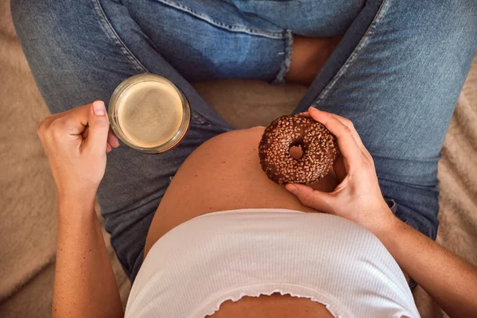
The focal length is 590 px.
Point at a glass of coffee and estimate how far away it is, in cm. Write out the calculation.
Location: (149, 114)
Endpoints: (114, 91), (184, 136)
Size in pixels = sqrt((184 - 114)^2 + (136 - 91)^2) = 83 px
Physical size: about 9.0 cm
Depth = focal length * physical size / size in pixels = 590 * 9.0 / 83 = 64.0 cm
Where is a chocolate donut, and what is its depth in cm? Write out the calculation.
Location: (310, 148)
Endpoints: (258, 151), (338, 149)
Size in pixels = sqrt((338 - 258)^2 + (151 - 149)^2) = 80 px
Physical size: about 8.3 cm
Depth = focal length * physical size / size in pixels = 590 * 8.3 / 80 = 61.2 cm
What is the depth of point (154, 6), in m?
0.751
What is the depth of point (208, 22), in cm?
77.1
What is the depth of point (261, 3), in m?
0.779
